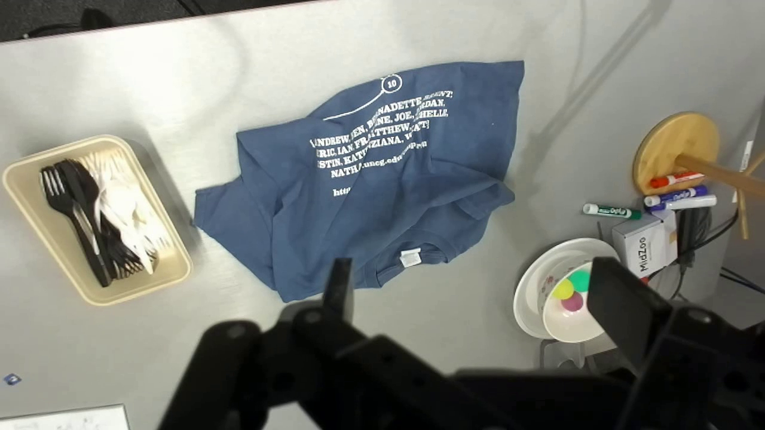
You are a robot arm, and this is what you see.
If someone claimed the blue cloth located at column 367, row 184 is smaller than the small box located at column 646, row 235, would they be in error? Answer in JSON.
Answer: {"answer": "yes"}
Would the blue cloth located at column 367, row 184 overhang the gripper less than the small box located at column 646, row 235 does? Answer in JSON.
Answer: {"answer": "no"}
